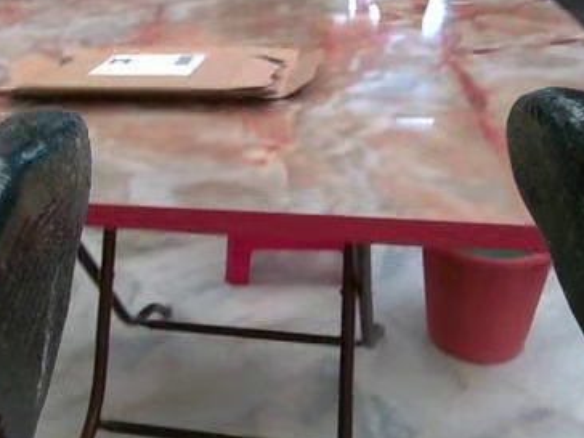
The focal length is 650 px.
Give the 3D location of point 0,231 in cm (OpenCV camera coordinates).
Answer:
(-2.9, 0.1, 6.2)

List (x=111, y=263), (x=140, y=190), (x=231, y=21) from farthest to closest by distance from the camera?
(x=111, y=263)
(x=231, y=21)
(x=140, y=190)

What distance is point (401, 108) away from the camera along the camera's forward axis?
0.526m

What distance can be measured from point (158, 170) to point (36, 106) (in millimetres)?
182

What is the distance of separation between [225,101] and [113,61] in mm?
152

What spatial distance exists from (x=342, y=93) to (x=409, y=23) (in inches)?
10.57

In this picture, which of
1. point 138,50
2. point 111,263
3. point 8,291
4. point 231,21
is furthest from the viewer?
point 111,263

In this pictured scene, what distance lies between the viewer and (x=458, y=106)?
52.1cm

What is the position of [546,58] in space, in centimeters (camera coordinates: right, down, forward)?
(23.9, -15.3, 62.6)

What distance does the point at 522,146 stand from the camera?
99 millimetres

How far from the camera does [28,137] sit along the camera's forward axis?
7.6 cm

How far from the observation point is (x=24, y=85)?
0.567m

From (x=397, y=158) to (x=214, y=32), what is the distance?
407 mm

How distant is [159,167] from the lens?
443mm

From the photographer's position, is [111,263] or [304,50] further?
[111,263]

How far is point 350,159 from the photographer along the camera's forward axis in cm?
44.5

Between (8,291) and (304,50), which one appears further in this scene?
(304,50)

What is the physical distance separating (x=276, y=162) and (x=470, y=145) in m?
0.134

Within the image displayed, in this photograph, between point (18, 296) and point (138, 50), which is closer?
point (18, 296)

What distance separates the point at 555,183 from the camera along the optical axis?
3.52 inches

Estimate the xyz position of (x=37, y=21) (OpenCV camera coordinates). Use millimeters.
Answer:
(-362, -280, 881)

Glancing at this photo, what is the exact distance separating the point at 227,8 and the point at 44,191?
873 millimetres

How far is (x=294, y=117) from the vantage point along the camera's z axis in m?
0.514
